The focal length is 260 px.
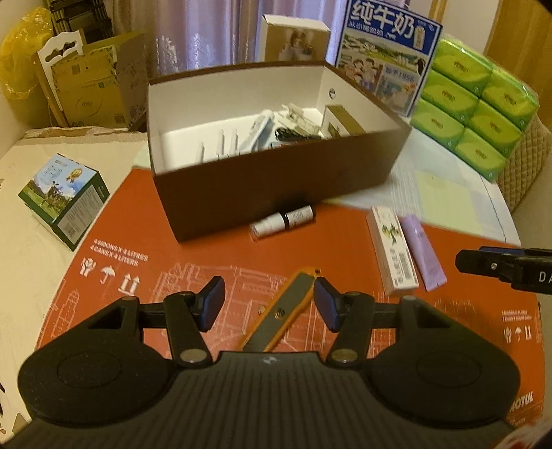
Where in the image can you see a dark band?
(285,220)

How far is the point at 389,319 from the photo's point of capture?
0.291 feet

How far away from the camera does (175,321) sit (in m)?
0.08

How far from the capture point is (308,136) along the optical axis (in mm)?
429

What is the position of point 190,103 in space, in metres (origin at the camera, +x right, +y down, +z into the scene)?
(-0.140, -0.204, 0.409)

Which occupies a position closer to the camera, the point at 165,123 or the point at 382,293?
the point at 382,293

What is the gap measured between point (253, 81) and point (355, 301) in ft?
1.43

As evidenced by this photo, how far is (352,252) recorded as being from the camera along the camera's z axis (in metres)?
0.32

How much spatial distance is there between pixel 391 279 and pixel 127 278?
0.31m

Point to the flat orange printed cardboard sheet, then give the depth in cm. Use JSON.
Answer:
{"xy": [193, 269], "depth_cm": 28.9}

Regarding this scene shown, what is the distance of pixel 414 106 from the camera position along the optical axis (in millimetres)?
538

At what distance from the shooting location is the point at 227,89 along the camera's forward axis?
416 millimetres

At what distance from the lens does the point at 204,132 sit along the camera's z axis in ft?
1.45

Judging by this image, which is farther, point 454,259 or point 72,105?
point 72,105

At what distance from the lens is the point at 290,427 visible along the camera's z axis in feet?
0.13

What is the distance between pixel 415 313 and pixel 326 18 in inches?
59.28

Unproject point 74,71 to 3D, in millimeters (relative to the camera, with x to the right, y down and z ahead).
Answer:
(-847, -640, 732)

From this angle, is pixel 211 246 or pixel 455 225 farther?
pixel 455 225

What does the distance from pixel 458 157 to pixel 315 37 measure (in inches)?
17.03
